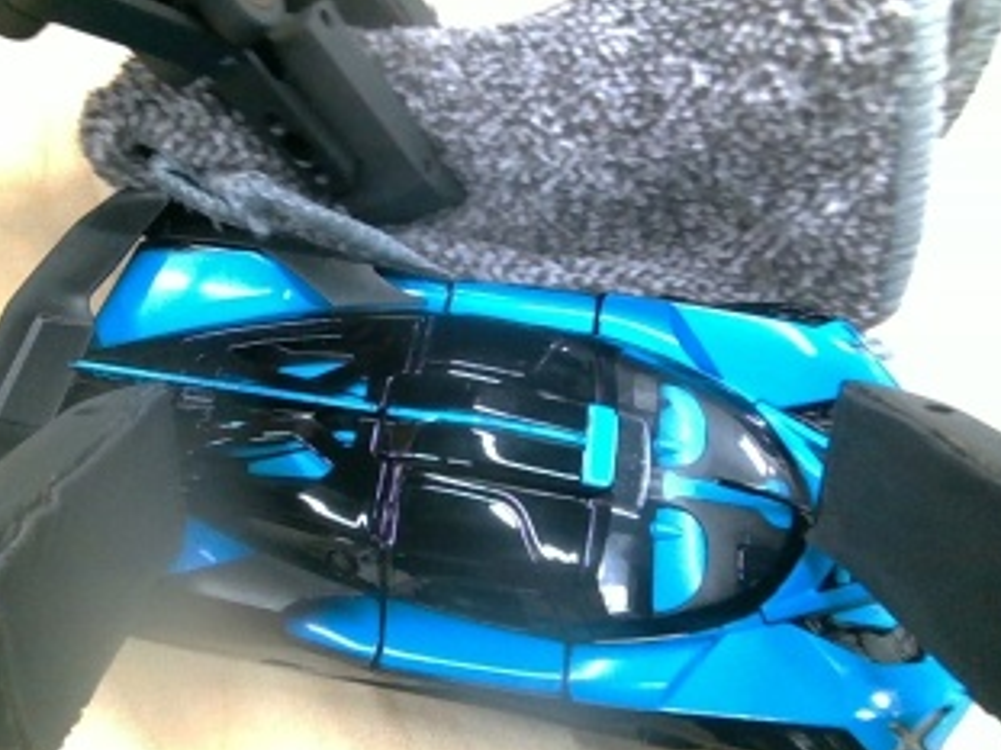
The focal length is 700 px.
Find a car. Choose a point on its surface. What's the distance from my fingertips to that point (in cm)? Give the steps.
Where the fingertips would meet: pixel (492, 413), depth ≈ 11.2 cm
Car: pixel (500, 465), depth ≈ 9.1 cm
Forward = object depth - fingertip depth = 9.1 - 11.2 = -2.1 cm
Right of the fingertips ≈ -0.1 cm
Down from the fingertips ≈ 0.5 cm
Straight-line distance = sqrt(forward^2 + right^2 + down^2) = sqrt((-2.1)^2 + (-0.1)^2 + 0.5^2) = 2.2 cm
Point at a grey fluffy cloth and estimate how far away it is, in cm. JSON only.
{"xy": [687, 133], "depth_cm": 10.3}
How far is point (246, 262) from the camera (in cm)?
11.3
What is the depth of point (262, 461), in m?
0.097
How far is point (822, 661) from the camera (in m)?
0.089
